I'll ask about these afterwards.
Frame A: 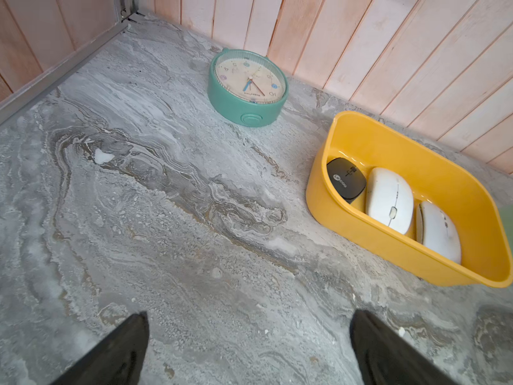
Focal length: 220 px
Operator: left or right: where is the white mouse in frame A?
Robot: right
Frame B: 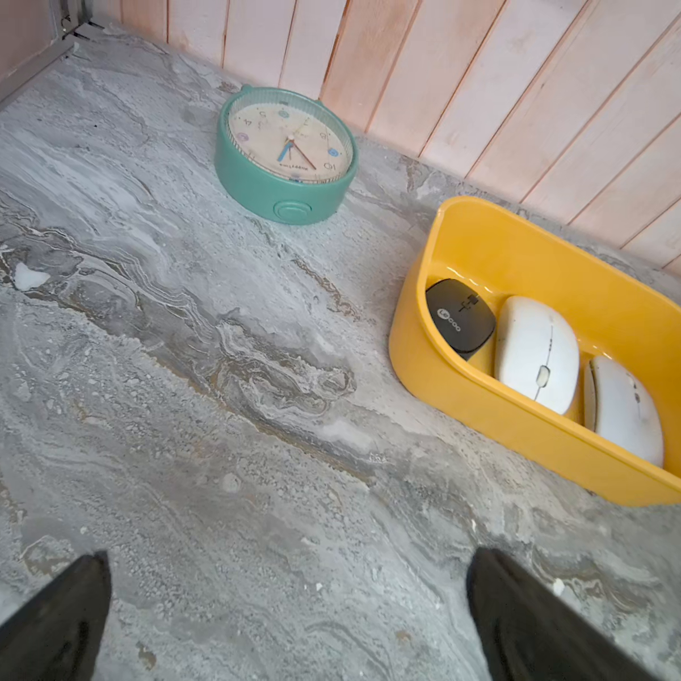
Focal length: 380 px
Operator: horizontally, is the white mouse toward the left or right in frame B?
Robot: right
